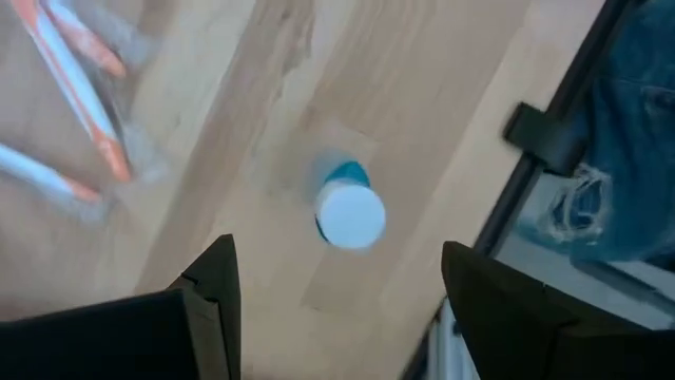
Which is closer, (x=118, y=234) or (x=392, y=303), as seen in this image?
(x=118, y=234)

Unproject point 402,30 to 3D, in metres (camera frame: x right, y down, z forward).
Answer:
(0.036, -0.094, 0.195)

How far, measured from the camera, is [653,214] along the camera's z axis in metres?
0.501

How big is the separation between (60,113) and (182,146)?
59 millimetres

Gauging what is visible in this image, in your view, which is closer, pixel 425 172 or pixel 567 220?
pixel 425 172

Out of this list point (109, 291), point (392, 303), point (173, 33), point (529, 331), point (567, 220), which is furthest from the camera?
point (567, 220)

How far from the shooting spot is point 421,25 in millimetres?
197

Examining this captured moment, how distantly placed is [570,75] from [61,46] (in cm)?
29.0

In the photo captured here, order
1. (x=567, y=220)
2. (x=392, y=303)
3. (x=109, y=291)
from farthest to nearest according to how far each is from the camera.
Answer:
(x=567, y=220) → (x=392, y=303) → (x=109, y=291)

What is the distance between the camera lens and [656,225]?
0.507 meters

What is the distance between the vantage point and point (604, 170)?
489 mm

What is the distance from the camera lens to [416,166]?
21.5cm

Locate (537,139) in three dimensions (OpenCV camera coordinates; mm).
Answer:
(127, -35, 219)

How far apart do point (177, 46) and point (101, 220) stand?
0.102 metres

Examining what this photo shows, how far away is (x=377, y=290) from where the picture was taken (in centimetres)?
22.9

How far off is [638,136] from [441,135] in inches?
17.38

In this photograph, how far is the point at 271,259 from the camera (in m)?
0.210

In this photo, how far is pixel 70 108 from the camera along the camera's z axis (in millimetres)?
171

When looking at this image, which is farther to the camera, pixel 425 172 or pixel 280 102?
pixel 425 172

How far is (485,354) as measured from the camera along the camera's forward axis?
8.2 centimetres

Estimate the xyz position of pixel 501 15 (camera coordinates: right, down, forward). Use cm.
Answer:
(9.7, -10.8, 20.4)

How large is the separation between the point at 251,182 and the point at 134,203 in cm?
6.4

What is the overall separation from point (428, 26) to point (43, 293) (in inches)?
10.43
